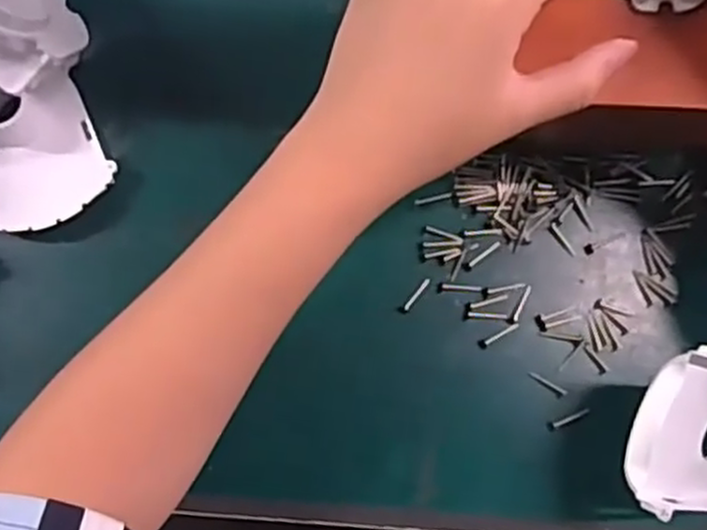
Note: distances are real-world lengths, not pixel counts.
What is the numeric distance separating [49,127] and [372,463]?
23.1cm

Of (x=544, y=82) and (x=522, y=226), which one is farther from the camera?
(x=522, y=226)

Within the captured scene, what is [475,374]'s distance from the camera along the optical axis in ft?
1.20

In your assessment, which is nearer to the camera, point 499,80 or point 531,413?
point 499,80

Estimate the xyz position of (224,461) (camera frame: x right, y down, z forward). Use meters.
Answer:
(-0.061, 0.092, 0.335)

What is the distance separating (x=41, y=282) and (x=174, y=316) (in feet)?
0.36

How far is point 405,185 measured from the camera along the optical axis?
0.30m

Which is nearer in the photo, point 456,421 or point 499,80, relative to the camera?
point 499,80

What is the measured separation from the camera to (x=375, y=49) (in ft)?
0.95

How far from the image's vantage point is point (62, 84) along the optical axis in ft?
1.26

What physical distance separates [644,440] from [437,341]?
0.340 ft

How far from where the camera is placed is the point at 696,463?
1.099ft

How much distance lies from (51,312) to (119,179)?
0.08 metres

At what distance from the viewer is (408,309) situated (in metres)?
0.37

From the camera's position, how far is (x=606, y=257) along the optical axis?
37.6 cm

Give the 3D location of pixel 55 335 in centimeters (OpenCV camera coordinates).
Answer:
(-15.5, 3.7, 37.7)

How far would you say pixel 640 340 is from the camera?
0.37 meters

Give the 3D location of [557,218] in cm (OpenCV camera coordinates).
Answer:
(9.7, -1.9, 37.9)

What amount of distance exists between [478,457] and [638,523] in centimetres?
8.1

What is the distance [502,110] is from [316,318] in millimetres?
129

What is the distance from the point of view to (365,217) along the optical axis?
0.993ft
